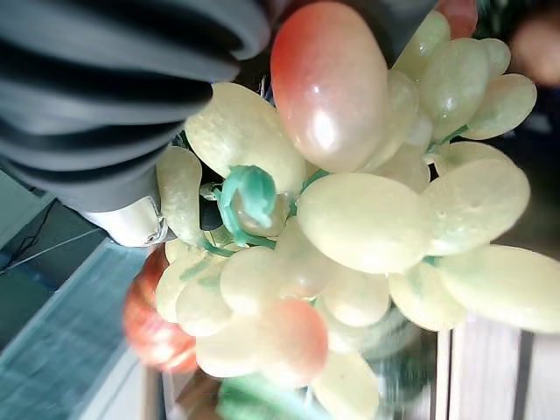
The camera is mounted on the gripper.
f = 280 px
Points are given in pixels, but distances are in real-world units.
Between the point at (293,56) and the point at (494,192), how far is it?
The actual distance between the point at (494,192) and the point at (293,56) is close to 2.2 inches.
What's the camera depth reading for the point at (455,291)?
From the viewpoint of this photo, the point at (455,291) is 3.0 inches away.
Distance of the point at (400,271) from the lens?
The estimated depth of the point at (400,271) from the camera is 2.9 inches.
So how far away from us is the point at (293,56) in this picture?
The camera sees the point at (293,56) at a depth of 2.3 inches.
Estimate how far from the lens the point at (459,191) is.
The range from the camera to the point at (459,191) is 2.6 inches.
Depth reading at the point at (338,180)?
Looking through the camera, the point at (338,180) is about 2.7 inches away.
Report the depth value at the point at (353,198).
The photo places the point at (353,198) at a depth of 2.6 inches.
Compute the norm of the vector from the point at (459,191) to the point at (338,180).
The 3D distance between the point at (459,191) and the point at (338,180) comes to 1.1 inches.
